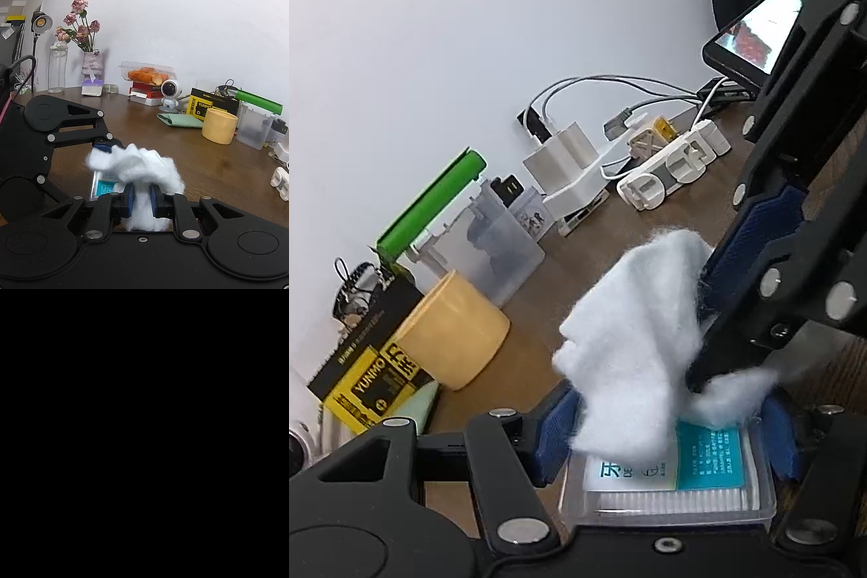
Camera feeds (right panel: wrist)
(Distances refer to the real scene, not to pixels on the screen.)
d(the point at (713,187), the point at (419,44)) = 0.576 m.
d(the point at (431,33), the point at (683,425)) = 0.764 m.
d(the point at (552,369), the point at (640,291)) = 0.212 m.
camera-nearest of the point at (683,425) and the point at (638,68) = The point at (683,425).
